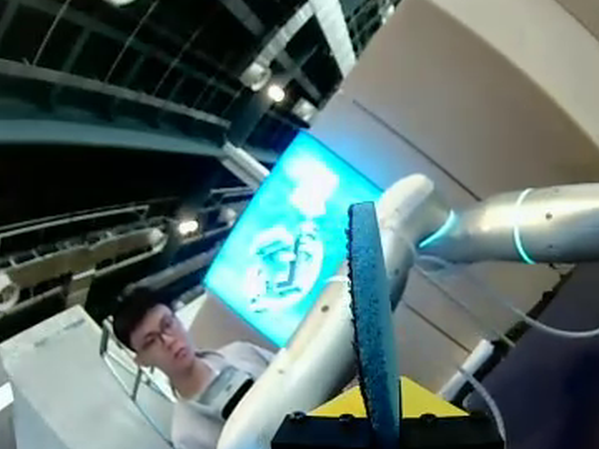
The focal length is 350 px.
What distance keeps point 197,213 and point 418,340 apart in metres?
6.245

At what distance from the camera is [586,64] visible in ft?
4.264

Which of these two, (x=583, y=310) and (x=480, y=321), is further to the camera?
(x=480, y=321)

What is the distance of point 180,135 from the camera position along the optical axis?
20.831 feet

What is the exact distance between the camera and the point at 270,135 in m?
7.570

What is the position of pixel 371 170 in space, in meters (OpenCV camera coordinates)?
(0.398, -0.306, 1.923)

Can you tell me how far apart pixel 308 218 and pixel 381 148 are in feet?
1.890

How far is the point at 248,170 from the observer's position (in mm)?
6933

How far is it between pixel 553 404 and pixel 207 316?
2.020m

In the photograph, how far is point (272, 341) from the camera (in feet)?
6.295

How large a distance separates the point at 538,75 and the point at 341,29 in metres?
5.514

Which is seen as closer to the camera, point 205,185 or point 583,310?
point 583,310

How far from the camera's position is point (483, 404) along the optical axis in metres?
0.751

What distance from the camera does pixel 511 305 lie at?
181.1cm

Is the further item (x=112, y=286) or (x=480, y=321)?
(x=112, y=286)

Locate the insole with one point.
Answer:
(371,293)

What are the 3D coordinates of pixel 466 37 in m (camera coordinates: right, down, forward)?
(0.738, -0.930, 1.379)

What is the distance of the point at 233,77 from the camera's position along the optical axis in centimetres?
641.8
